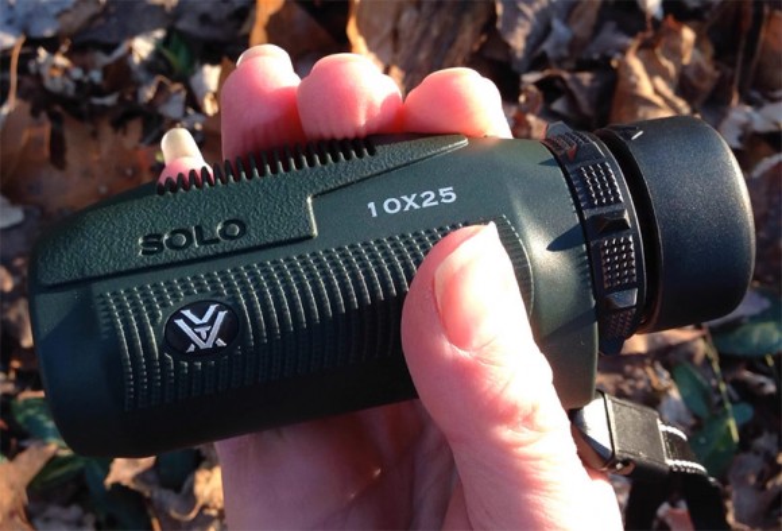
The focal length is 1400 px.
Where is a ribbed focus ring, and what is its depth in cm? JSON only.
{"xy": [606, 232], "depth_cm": 21.4}
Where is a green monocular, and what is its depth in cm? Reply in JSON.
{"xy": [348, 263], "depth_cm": 20.9}
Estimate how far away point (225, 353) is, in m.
0.21
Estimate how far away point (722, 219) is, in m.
0.21
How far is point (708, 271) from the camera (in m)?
0.21
